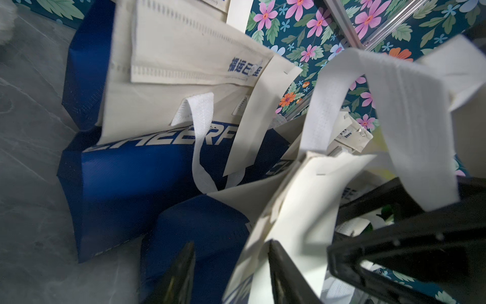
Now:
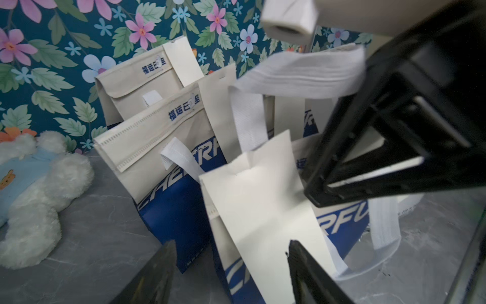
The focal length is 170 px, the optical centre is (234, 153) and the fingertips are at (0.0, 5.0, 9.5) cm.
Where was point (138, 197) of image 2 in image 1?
[109, 136]
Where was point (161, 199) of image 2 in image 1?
[125, 155]
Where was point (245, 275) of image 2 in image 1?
out of view
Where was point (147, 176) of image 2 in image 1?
[145, 117]
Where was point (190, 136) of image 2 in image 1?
[217, 105]
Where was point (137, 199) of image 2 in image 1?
[105, 138]
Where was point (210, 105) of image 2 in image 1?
[259, 89]
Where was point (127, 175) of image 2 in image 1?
[130, 93]
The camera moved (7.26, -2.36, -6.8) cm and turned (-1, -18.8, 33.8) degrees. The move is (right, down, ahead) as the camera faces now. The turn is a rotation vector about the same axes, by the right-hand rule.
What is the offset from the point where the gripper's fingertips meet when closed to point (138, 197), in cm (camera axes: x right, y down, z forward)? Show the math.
Same point in image 1: (109, 136)
Lens distortion: small
Without the rotation = (109, 136) rotated by (1, 18.8, -33.8) degrees = (187, 183)
Parallax in x = 187 - 138 = 49 px
Pixels from centre = 187 - 234 = -47 px
Depth = (focal length · move right - pixels from centre · move ahead) / parallax = (170 · 7.26 - (-47) · (-6.8)) / 49 = (1234.2 - 319.6) / 49 = 914.6 / 49 = 18.7 cm
Right of the camera ≈ -10.6 cm
Down from the camera ≈ 4.5 cm
From the fingertips = (right, down, depth) - fingertips = (-10.6, 4.5, 18.7) - (0.0, 5.0, 9.5) = (-10.6, -0.5, 9.2) cm
Between the fingers? no
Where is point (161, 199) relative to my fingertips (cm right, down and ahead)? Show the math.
Same point in image 1: (125, 155)
Lens distortion: small
Without the rotation = (125, 155) rotated by (1, 18.8, -33.8) degrees = (205, 190)
Parallax in x = 205 - 161 = 44 px
Pixels from centre = 205 - 234 = -29 px
Depth = (focal length · move right - pixels from centre · move ahead) / parallax = (170 · 7.26 - (-29) · (-6.8)) / 44 = (1234.2 - 197.2) / 44 = 1037 / 44 = 23.6 cm
Right of the camera ≈ -10.2 cm
Down from the camera ≈ 6.0 cm
From the fingertips = (right, down, depth) - fingertips = (-10.2, 6.0, 23.6) - (0.0, 5.0, 9.5) = (-10.2, 1.0, 14.1) cm
Between the fingers? no
